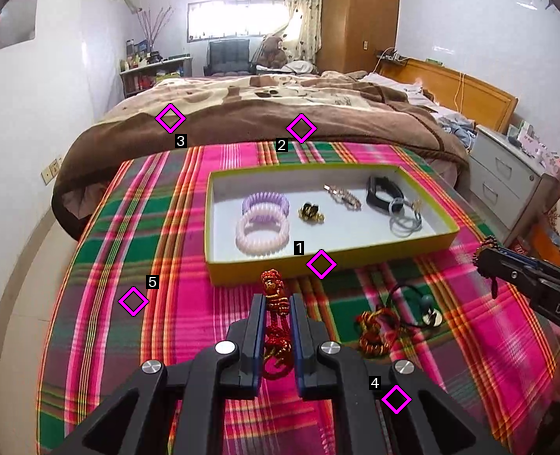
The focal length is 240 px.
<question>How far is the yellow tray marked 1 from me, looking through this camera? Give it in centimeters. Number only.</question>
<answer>20.5</answer>
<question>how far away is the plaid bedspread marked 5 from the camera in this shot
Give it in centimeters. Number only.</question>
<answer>18.0</answer>
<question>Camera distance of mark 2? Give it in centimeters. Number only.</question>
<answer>72.3</answer>
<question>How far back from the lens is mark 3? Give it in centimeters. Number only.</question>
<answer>69.2</answer>
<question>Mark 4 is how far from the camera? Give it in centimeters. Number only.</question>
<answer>4.8</answer>
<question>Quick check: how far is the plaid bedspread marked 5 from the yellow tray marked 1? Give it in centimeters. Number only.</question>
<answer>17.3</answer>
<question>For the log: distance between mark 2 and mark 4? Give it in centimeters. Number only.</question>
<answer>76.7</answer>
